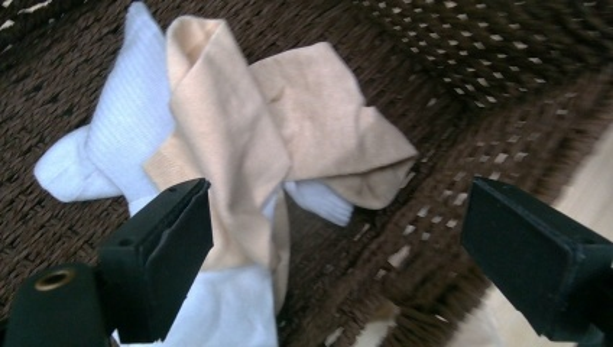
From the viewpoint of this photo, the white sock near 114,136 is 16.7 centimetres away.
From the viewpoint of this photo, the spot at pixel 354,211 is 21.0 centimetres away.
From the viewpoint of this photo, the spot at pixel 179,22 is 15.0 centimetres away.
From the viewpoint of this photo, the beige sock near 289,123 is 19.8 centimetres away.
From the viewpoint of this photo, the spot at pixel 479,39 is 18.1 centimetres away.
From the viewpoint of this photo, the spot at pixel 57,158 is 17.5 centimetres away.
